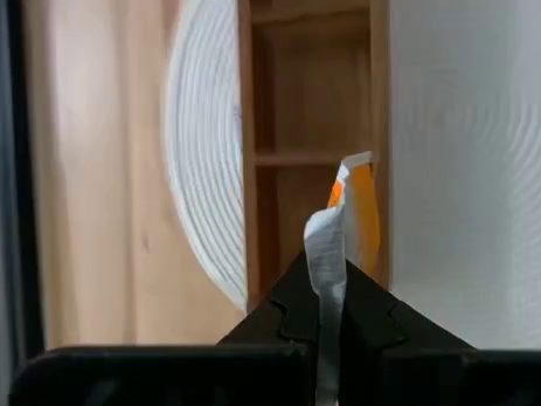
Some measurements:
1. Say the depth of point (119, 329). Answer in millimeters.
320
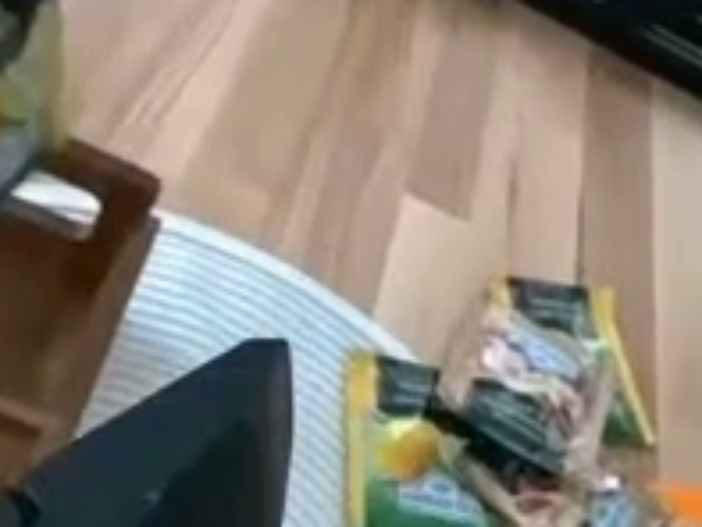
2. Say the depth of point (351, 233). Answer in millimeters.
479
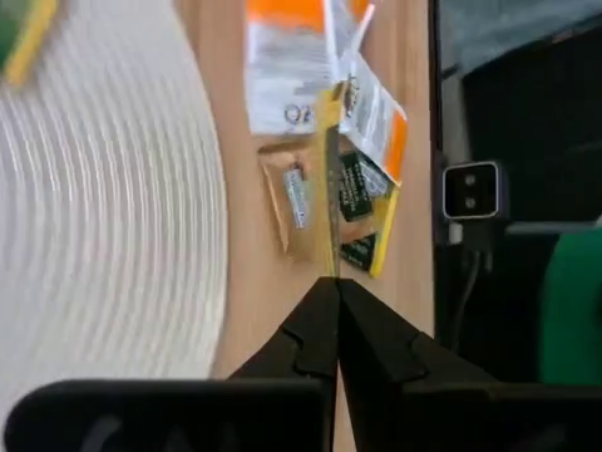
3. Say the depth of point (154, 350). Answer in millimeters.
167
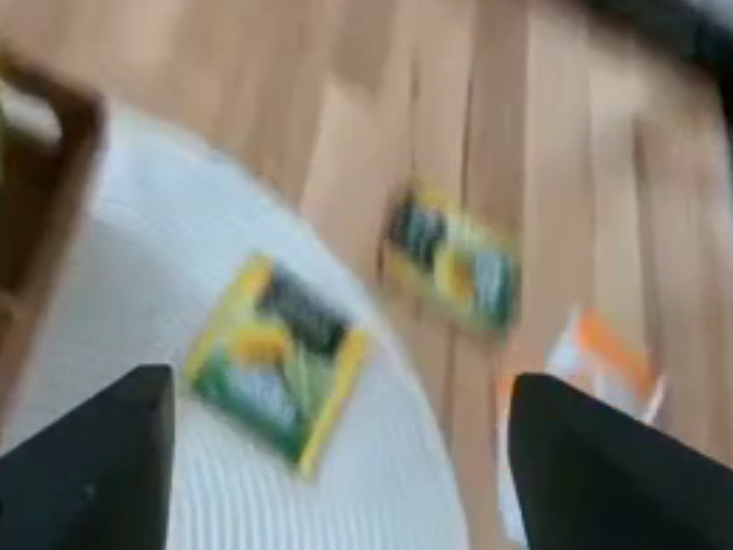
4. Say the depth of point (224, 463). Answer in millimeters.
351
